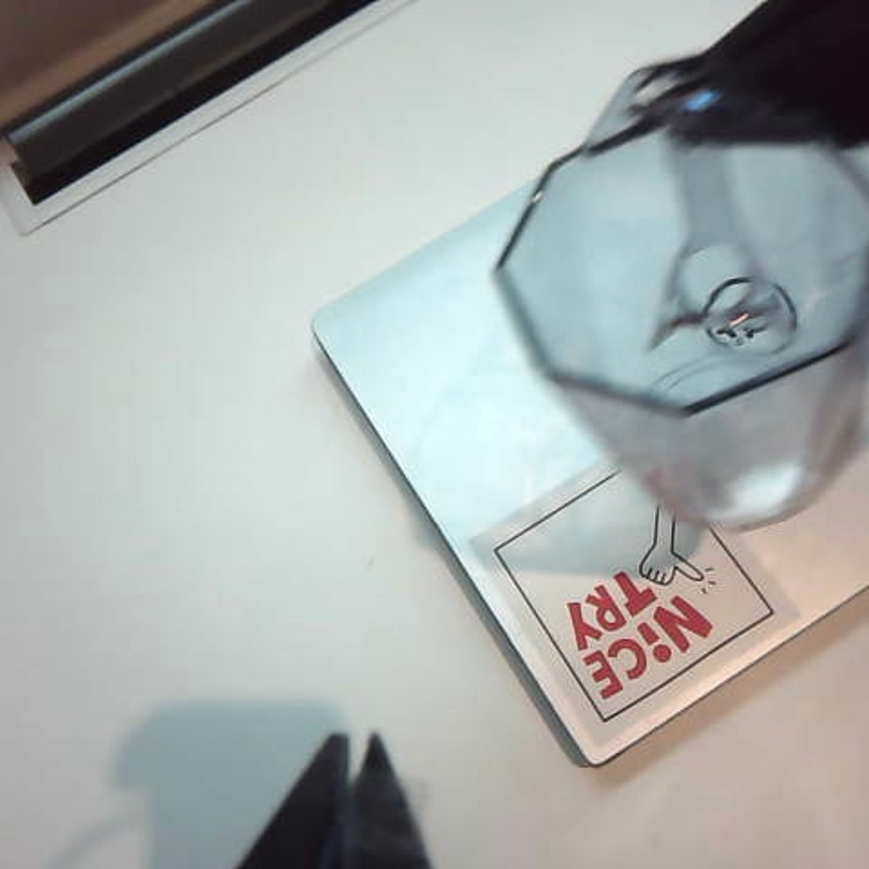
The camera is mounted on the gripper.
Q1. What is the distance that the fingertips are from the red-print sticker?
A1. 24.2 centimeters

